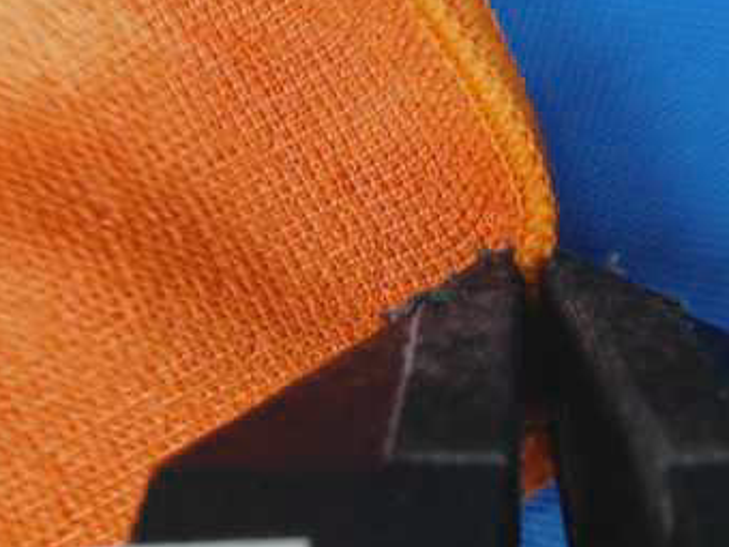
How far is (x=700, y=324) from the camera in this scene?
0.119 m

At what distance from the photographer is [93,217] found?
172 mm

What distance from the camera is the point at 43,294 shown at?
173mm

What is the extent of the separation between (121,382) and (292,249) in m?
0.026

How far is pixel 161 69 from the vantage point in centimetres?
17.5

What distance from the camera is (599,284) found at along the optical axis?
0.449 ft

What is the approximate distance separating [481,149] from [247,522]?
9.1 centimetres

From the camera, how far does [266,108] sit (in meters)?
0.172

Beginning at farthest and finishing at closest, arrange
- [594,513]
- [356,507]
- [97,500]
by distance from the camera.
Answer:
[97,500] > [594,513] > [356,507]

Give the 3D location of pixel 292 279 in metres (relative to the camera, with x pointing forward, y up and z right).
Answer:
(0.169, -0.001, -0.009)

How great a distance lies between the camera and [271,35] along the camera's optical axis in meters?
0.174

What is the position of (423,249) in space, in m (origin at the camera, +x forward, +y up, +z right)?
(0.166, 0.003, 0.007)

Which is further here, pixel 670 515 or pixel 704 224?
pixel 704 224

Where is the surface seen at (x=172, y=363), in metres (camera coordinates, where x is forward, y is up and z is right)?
(0.169, -0.011, -0.023)

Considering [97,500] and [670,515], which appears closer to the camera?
[670,515]

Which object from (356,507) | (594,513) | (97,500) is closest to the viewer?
(356,507)

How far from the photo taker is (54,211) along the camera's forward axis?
0.569ft

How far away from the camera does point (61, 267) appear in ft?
0.566

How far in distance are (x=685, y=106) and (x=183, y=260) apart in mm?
66

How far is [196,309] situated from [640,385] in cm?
7.7

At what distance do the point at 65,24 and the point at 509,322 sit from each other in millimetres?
83
